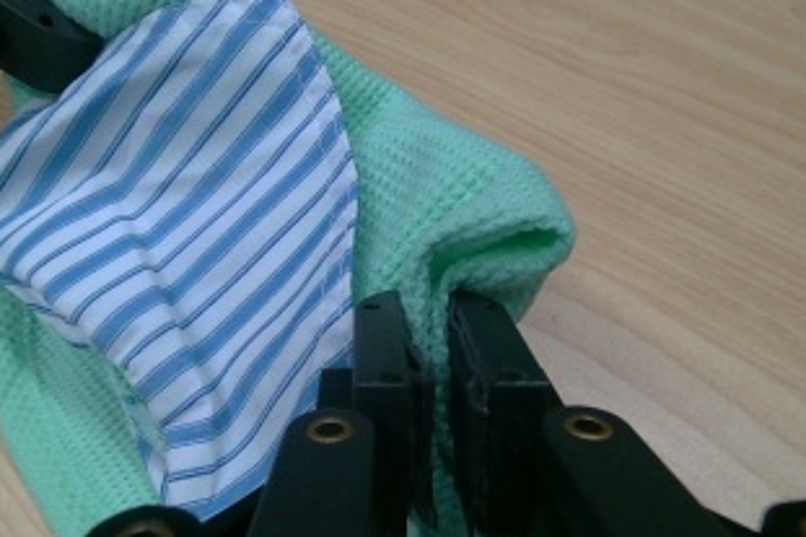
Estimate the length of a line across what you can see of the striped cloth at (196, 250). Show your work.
True size ≈ 6.6 cm
Edges: (86, 344), (341, 127)
Size in pixels = √((341 − 86)² + (344 − 127)²) = 335 px
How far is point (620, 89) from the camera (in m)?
0.202
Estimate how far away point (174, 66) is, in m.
0.118
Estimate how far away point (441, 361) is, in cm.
9.2
